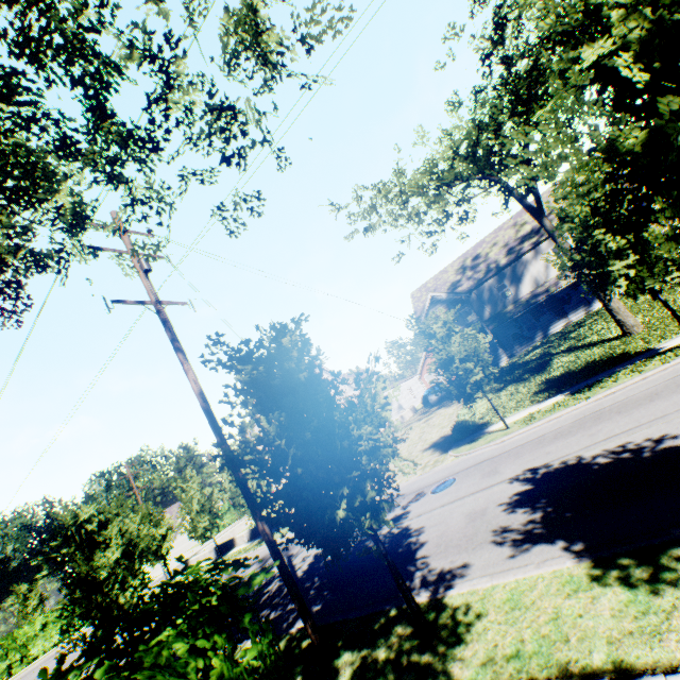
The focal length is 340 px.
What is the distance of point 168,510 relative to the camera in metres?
61.4

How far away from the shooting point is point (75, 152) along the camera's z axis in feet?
17.2

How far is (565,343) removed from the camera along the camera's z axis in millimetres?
22156

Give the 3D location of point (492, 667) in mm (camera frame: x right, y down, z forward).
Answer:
(2035, 4376, 4539)

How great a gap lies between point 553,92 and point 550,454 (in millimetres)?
10013

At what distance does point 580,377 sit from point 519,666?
592 inches

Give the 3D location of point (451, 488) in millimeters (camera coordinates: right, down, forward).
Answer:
(4008, 5350, 12273)

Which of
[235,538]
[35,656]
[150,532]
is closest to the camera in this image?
[235,538]

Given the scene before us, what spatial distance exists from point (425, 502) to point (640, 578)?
27.6 ft

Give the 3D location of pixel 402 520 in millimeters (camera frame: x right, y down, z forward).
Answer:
(2204, 6385, 12055)

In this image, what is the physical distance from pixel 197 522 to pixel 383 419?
24.9 meters

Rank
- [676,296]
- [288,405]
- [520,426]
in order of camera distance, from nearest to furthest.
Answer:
[288,405] < [520,426] < [676,296]

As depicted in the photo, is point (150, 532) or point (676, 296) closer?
point (676, 296)

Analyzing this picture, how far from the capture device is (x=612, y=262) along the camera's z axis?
11.8m

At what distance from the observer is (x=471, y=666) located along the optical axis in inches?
187

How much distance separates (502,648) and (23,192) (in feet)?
32.3

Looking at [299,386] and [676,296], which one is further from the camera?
[676,296]

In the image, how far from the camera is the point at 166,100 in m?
4.91

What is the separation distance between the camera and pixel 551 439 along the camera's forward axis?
11.2 m

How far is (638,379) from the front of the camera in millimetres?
11758

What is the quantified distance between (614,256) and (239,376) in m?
13.2

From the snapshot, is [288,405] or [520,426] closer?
[288,405]

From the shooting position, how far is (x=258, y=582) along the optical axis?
10.8ft
